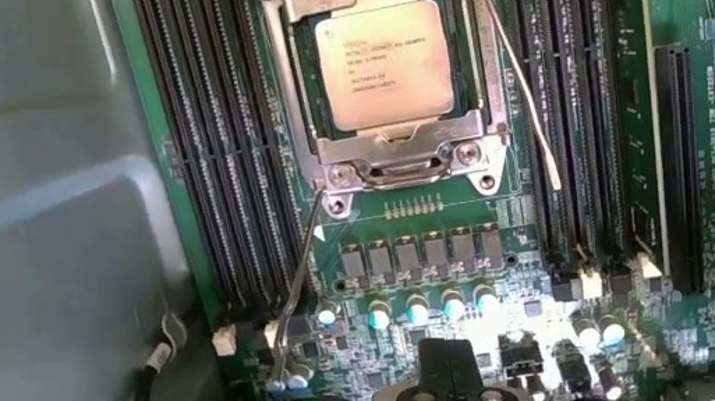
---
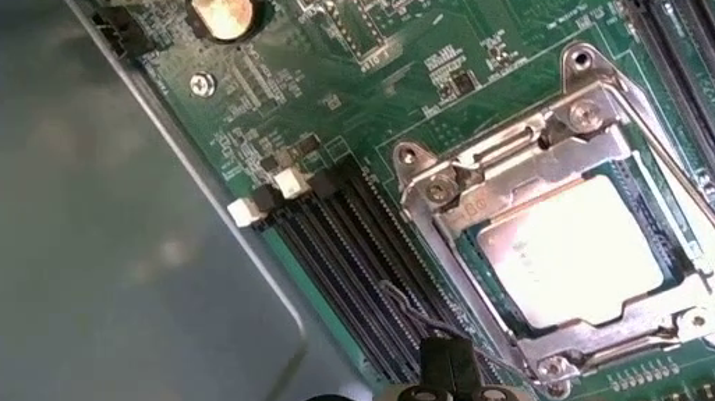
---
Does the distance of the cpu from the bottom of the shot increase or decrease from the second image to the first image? increase
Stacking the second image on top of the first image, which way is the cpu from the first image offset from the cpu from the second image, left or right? left
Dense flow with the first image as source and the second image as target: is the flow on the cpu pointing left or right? right
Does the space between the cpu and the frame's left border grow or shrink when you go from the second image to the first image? shrink
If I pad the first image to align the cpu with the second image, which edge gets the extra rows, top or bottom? top
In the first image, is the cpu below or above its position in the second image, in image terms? above
